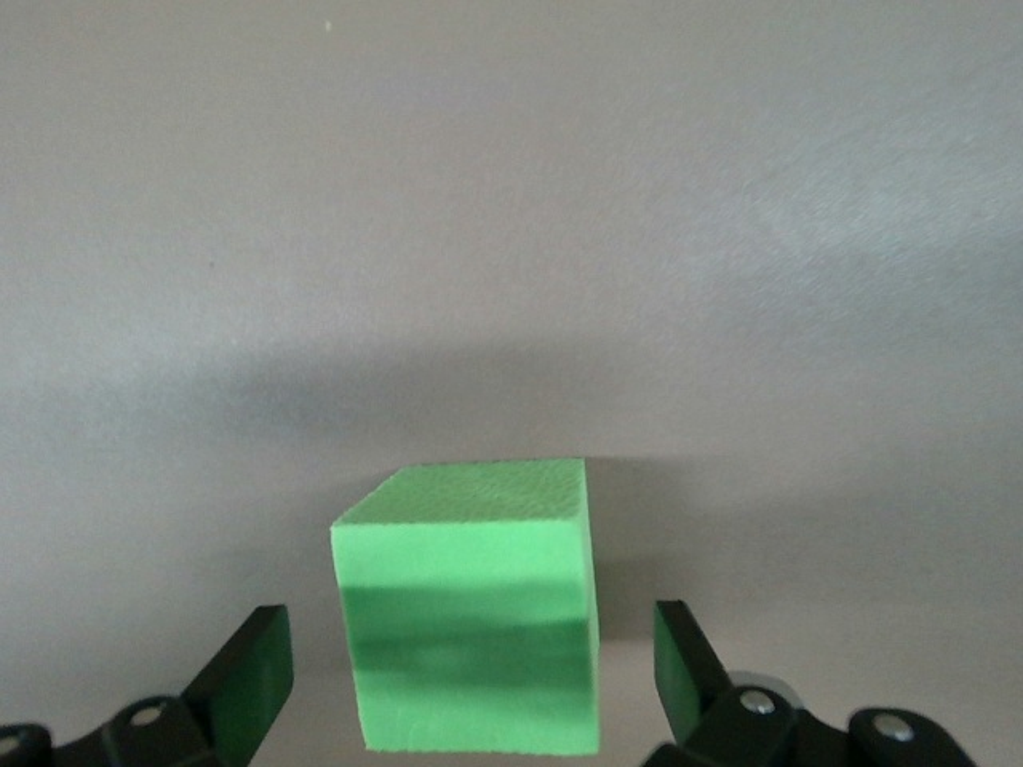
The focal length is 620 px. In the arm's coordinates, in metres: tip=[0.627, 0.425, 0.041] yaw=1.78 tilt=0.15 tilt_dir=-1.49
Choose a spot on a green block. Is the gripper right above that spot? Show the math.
Green block: pixel (470, 604)
Spot straight below the gripper: (474, 611)
Gap right in the image ≈ 0.005 m
Gap up in the image ≈ 0.014 m
Image right, in the arm's axes = (cos(yaw), sin(yaw)) = (cos(1.78), sin(1.78)) = (-0.208, 0.978)
Image up, in the arm's axes = (-sin(yaw), cos(yaw)) = (-0.978, -0.208)
Move = gap right · image right + gap up · image up = 0.005 · (-0.208, 0.978) + 0.014 · (-0.978, -0.208) = (-0.015, 0.002) m
New position = tip + move = (0.627, 0.425) + (-0.015, 0.002) = (0.612, 0.427) m
Length of the move = √((-0.015)² + 0.002²) = 0.015 m
Lined up (within 0.02 m)? 0.015 < 0.02, so yes
